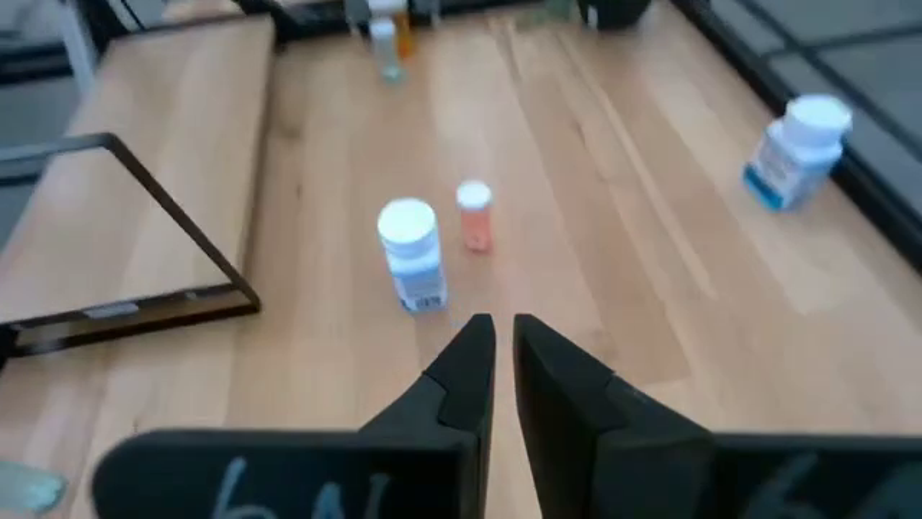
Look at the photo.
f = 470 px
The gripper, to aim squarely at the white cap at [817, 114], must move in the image up.
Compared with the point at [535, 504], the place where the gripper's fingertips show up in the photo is higher.
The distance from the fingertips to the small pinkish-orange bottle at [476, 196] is 25 centimeters.
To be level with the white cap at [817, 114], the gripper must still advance 27 centimeters.
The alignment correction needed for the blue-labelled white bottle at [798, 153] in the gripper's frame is 25 centimeters right and 0 centimeters up.
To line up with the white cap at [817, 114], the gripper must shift right.
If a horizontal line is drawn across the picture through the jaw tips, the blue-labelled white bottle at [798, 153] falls above it.
